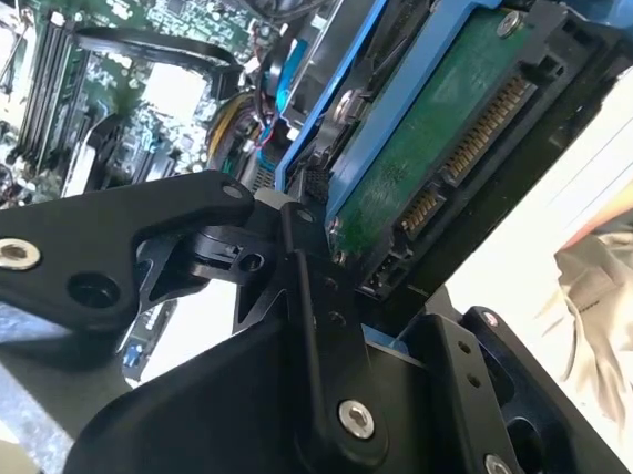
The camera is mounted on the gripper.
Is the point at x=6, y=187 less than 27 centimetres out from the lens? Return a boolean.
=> false
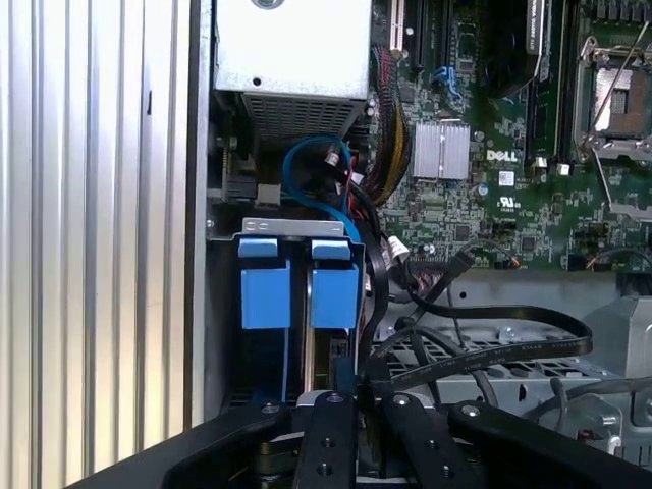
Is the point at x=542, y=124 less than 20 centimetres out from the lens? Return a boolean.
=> false
